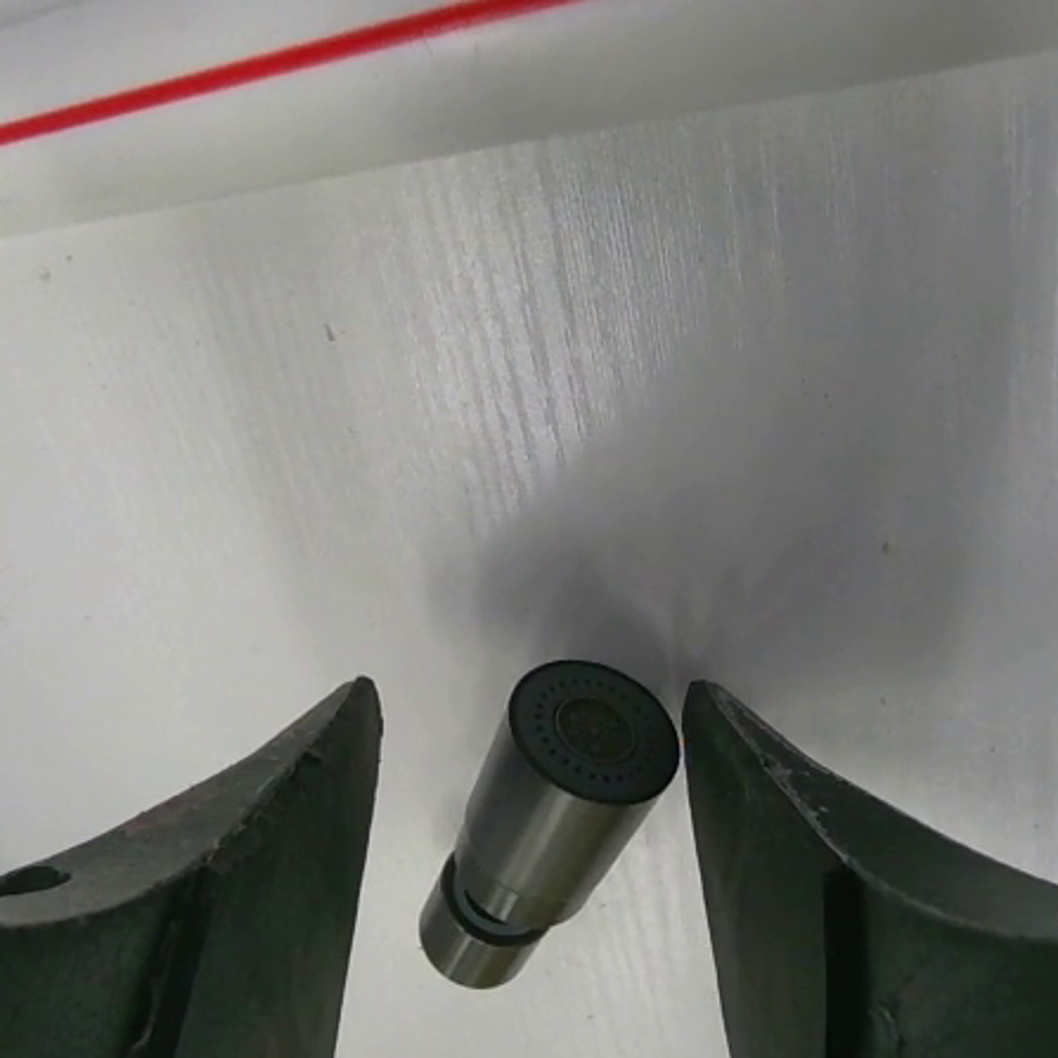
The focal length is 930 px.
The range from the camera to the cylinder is 13.4 centimetres.
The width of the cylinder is 2.4 centimetres.
